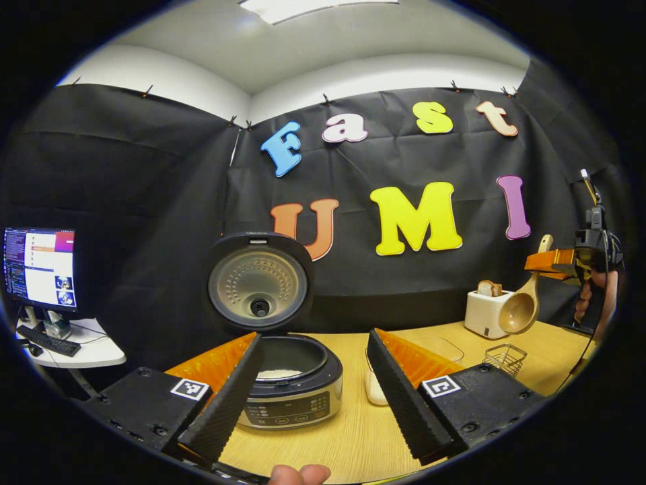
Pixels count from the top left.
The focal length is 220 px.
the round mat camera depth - Not in this picture.
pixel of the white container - 375,389
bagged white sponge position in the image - Not in the image.
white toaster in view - Yes.
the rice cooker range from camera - 20 cm.
